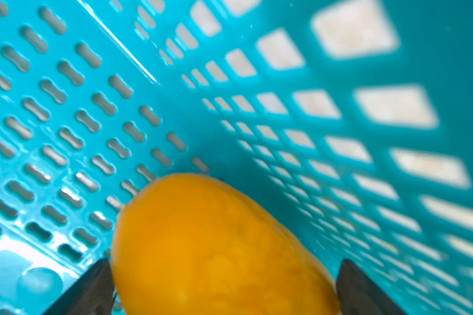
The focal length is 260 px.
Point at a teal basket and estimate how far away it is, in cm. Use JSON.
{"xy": [146, 76], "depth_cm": 10.5}
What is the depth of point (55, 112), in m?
0.10
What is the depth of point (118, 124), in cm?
10.8
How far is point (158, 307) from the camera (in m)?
0.07
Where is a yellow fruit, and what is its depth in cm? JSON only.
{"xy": [228, 298], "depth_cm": 7.6}
